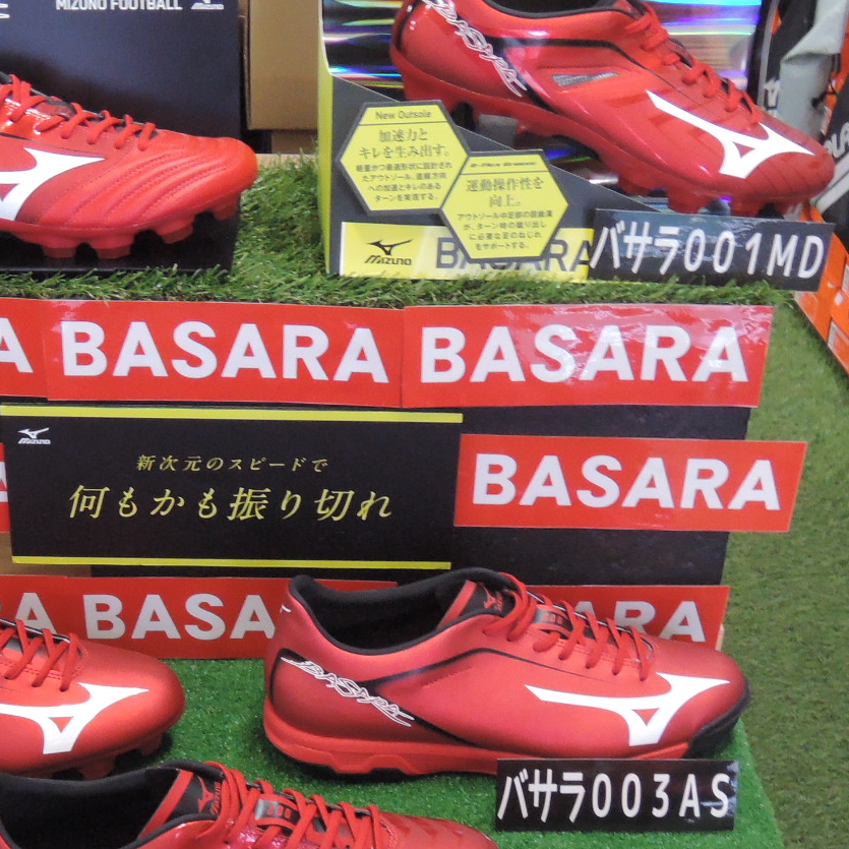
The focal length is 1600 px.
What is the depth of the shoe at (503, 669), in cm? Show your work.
Edges: (264, 669), (740, 669)
Real size across the line of sight ≈ 27.7 cm
Size in the image = 740 - 264 = 476 px
Depth = focal length * real size / size in the image = 1600 * 27.7 / 476 = 93.1 cm
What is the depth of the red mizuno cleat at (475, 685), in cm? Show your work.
Edges: (265, 685), (737, 664)
Real size across the line of sight ≈ 27.5 cm
Size in the image = sqrt((737 - 265)^2 + (685 - 664)^2) = 472 px
Depth = focal length * real size / size in the image = 1600 * 27.5 / 472 = 93.2 cm
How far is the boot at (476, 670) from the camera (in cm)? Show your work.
Edges: (263, 700), (744, 679)
Real size across the line of sight ≈ 28.0 cm
Size in the image = sqrt((744 - 263)^2 + (700 - 679)^2) = 481 px
Depth = focal length * real size / size in the image = 1600 * 28.0 / 481 = 93.1 cm
